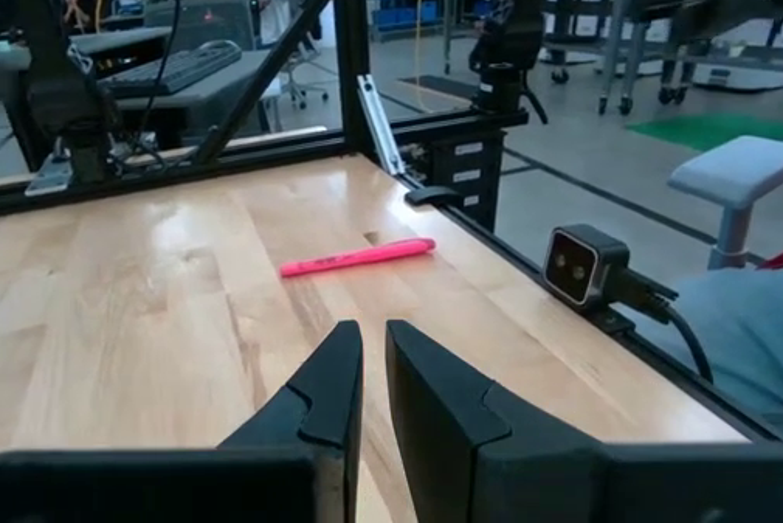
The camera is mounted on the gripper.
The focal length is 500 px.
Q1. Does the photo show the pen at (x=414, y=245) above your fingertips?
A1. Yes.

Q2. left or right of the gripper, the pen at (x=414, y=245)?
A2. Right.

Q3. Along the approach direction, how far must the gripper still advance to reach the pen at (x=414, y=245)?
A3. 32.6cm.

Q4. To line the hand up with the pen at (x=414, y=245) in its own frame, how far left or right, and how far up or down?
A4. Right by 7.2cm, then down by 9.5cm.

